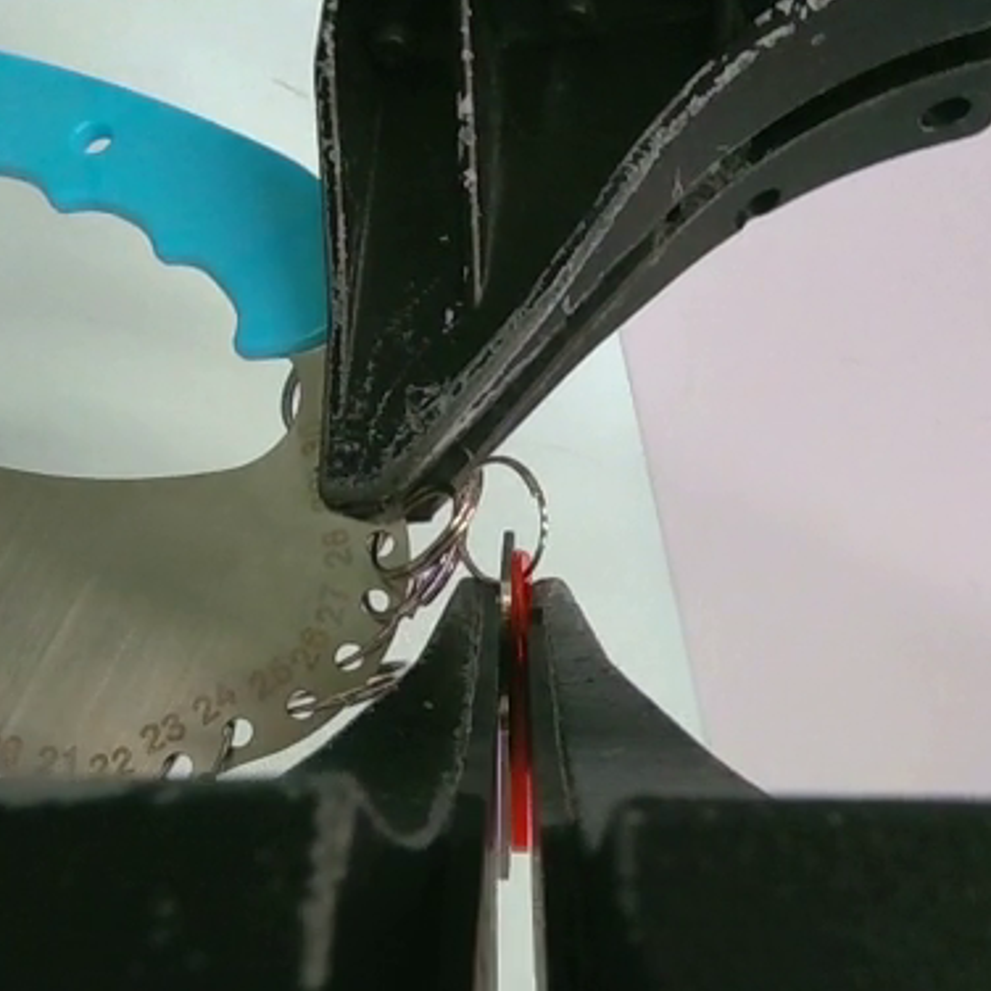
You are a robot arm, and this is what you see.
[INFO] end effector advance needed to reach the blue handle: 2.6 inches.
